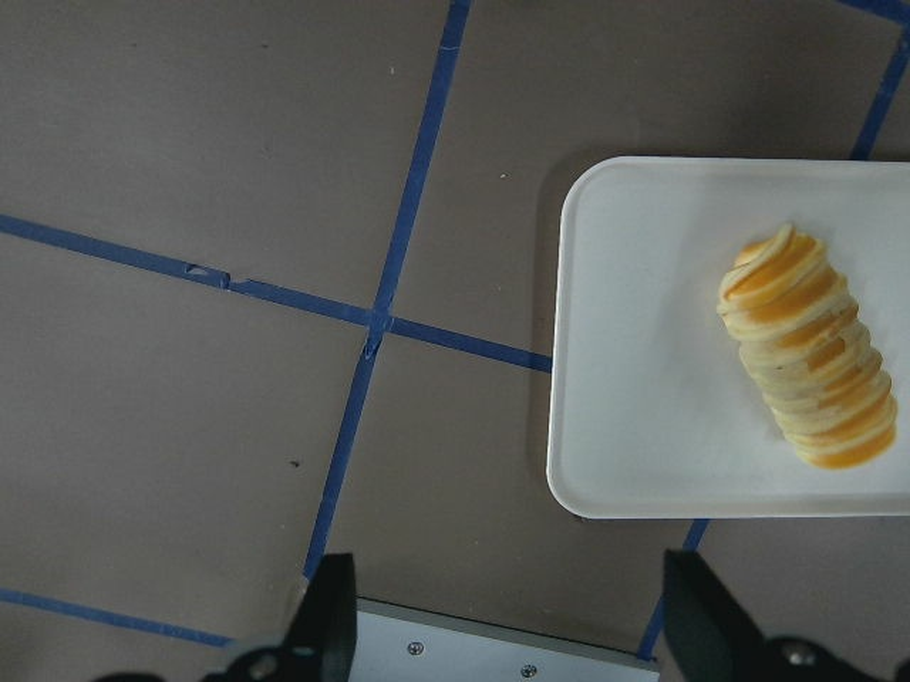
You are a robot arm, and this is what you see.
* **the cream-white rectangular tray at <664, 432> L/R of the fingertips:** Right
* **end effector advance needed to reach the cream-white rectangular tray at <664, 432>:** 0.248 m
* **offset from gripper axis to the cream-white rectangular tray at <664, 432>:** 0.115 m right; 0.027 m down
